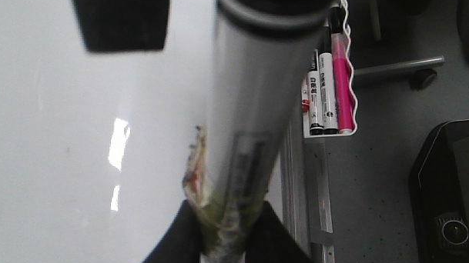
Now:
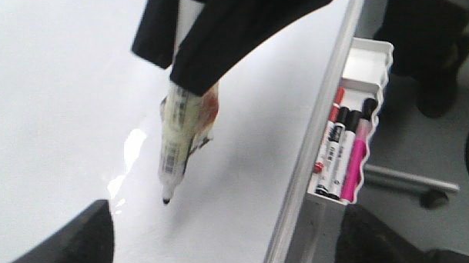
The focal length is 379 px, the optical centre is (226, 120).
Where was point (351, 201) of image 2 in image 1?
[352, 129]
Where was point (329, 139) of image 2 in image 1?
[307, 70]
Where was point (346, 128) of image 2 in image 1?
[320, 52]
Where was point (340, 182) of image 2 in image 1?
[333, 113]
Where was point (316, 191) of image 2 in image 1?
[312, 131]
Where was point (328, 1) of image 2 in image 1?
moved
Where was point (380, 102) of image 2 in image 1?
[346, 8]
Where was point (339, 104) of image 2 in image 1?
hidden
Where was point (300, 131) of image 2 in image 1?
hidden
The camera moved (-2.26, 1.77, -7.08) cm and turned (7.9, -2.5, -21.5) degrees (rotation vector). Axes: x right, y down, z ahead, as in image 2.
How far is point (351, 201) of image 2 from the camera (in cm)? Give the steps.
Same point in image 1: (352, 129)
Lens distortion: small
With the camera's turn undone = (352, 129) rotated by (-7.9, 2.5, 21.5) degrees = (351, 232)
Shift in y = 232 − 201 = 31 px
Pixels from centre = 232 − 120 = 112 px
Depth = (focal length × move down − pixels from centre × move ahead) ÷ shift = (379 × 1.77 − 112 × (-7.08)) ÷ 31 = (670.83 − (-792.96)) ÷ 31 = 1463.79 ÷ 31 = 47.2 cm
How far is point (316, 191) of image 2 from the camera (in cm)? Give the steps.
Same point in image 1: (312, 131)
Lens distortion: small
With the camera's turn undone = (312, 131) rotated by (-7.9, 2.5, 21.5) degrees = (311, 218)
Shift in y = 218 − 191 = 27 px
Pixels from centre = 218 − 120 = 98 px
Depth = (focal length × move down − pixels from centre × move ahead) ÷ shift = (379 × 1.77 − 98 × (-7.08)) ÷ 27 = (670.83 − (-693.84)) ÷ 27 = 1364.67 ÷ 27 = 50.5 cm
